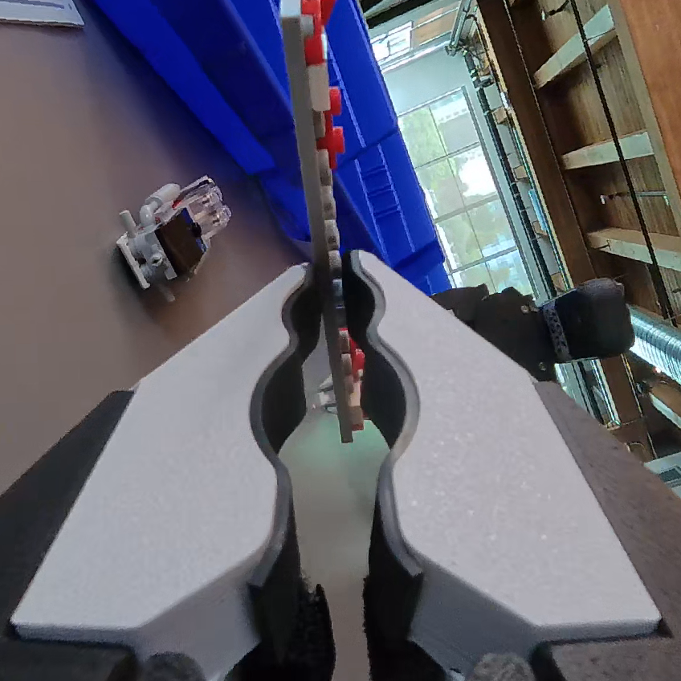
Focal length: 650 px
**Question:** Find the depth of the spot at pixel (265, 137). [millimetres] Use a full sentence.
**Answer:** The range from the camera to the spot at pixel (265, 137) is 354 mm.

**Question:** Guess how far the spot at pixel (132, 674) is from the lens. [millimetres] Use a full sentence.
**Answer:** The distance from the camera to the spot at pixel (132, 674) is 62 mm.

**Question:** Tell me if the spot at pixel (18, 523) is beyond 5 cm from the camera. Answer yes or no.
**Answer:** yes

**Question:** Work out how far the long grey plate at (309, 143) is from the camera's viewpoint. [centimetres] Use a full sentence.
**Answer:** Seen from the camera, the long grey plate at (309, 143) lies at a depth of 11.6 cm.

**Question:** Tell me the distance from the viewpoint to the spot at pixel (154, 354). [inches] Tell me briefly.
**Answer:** The spot at pixel (154, 354) sits 8.2 in from the camera.

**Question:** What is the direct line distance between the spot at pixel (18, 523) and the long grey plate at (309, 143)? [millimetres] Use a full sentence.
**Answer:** distance from the spot at pixel (18, 523) to the long grey plate at (309, 143) is roughly 77 mm

